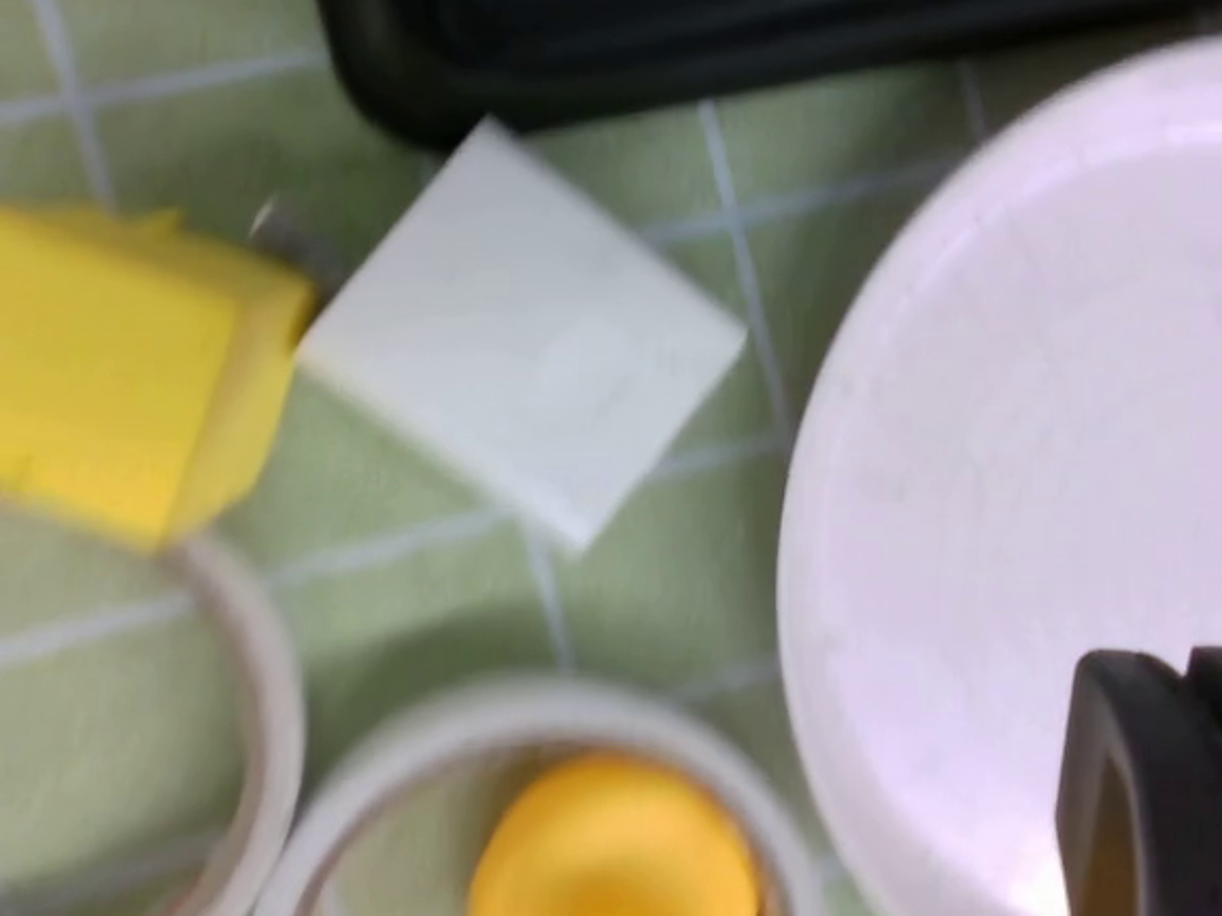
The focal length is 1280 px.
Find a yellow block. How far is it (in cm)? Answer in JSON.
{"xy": [128, 375], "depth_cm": 18.1}
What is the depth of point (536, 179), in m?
0.218
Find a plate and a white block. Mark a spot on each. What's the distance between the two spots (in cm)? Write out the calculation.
Plate: pixel (1063, 430), depth ≈ 25.6 cm
White block: pixel (521, 351), depth ≈ 21.7 cm
Offset across the image ≈ 10.4 cm
Depth offset = 25.6 - 21.7 = 3.9 cm
Total distance = √(offset across the image² + depth offset²) = √(10.4² + 3.9²) = 11.1 cm
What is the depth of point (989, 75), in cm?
25.4
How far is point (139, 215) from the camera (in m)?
0.215
